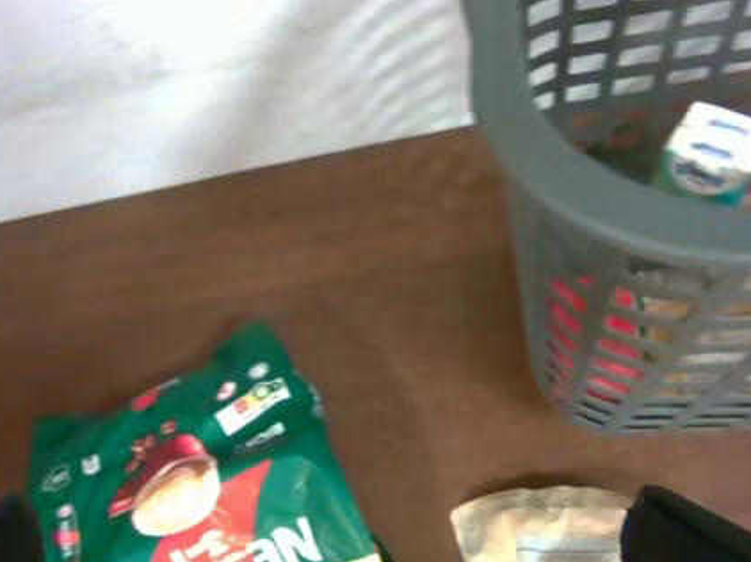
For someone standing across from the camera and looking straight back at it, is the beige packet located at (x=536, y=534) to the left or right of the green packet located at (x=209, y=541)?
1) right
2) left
2)
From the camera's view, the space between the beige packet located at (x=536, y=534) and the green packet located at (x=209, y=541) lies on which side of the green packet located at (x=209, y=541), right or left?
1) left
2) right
2)
